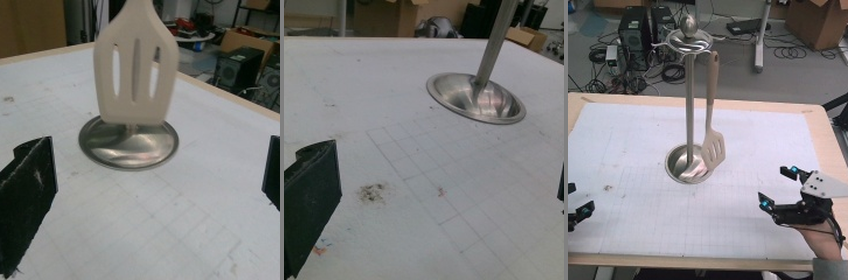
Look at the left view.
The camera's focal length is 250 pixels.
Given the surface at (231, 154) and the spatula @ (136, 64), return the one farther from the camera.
The surface at (231, 154).

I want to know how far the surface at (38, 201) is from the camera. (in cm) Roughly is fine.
8 centimetres.

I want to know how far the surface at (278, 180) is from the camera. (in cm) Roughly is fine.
9 centimetres.

